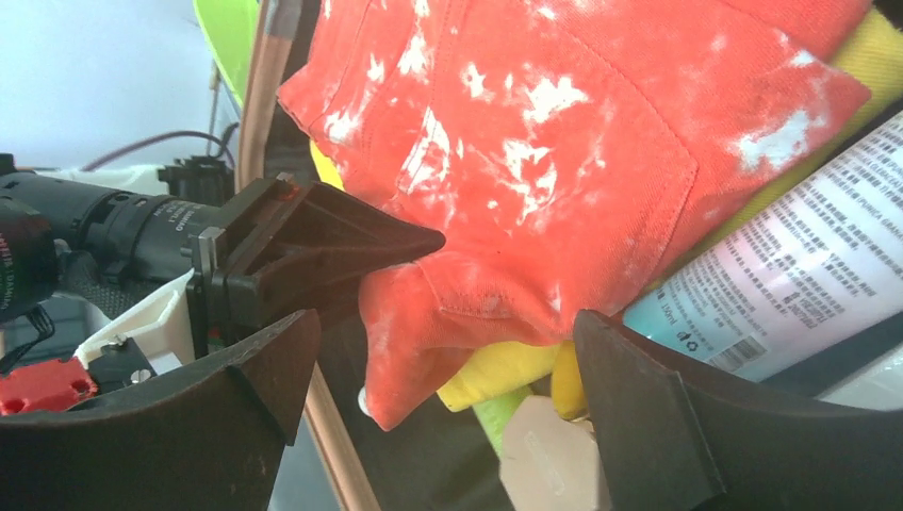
Give the horizontal offset in the image from the fingertips to the bottle at pixel <794, 284>. [mm] Count right as positive. Answer: 100
How far must the jaws travel forward to reach the level of the red garment at pixel <562, 128> in mm? Answer: 84
Along the viewing direction, how far away is the bottle at pixel <794, 284> in mm? Answer: 131
